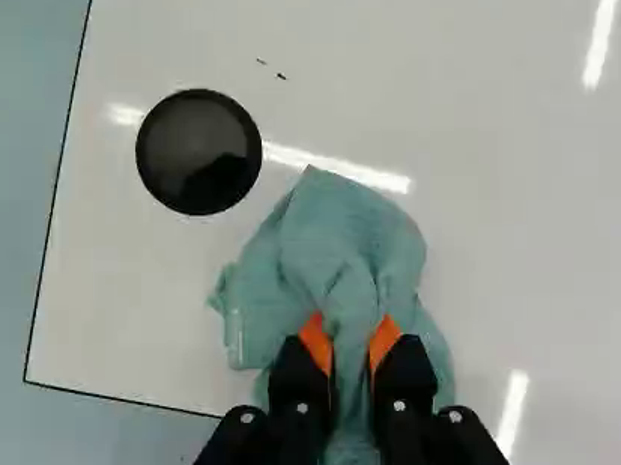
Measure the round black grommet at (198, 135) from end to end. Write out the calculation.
Actual span ≈ 9.0 cm
Opposite edges: (198, 89), (198, 214)
Apparent span = 214 − 89 = 125 px
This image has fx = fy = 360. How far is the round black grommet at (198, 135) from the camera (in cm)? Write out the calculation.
Distance from the camera = focal length × actual span ÷ apparent span = 360 × 9.0 ÷ 125 = 25.9 cm
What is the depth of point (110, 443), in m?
1.01
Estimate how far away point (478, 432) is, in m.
0.12
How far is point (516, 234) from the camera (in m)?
0.26
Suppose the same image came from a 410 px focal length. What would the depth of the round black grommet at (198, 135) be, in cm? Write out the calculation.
Distance from the camera = focal length × actual span ÷ apparent span = 410 × 9.0 ÷ 125 = 29.5 cm
